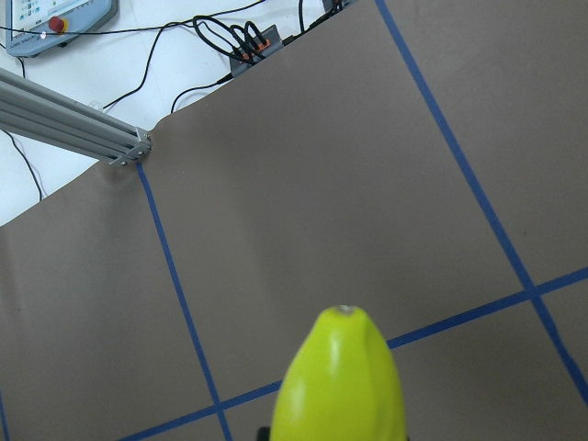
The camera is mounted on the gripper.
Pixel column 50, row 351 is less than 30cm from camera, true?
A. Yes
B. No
B. No
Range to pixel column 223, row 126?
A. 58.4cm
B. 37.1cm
A. 58.4cm
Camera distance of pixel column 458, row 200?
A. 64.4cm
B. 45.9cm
B. 45.9cm
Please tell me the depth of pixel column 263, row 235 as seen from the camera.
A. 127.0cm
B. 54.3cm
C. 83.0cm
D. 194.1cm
B. 54.3cm
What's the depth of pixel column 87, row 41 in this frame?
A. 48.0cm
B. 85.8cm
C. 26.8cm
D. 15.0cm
B. 85.8cm
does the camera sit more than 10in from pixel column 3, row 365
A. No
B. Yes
B. Yes
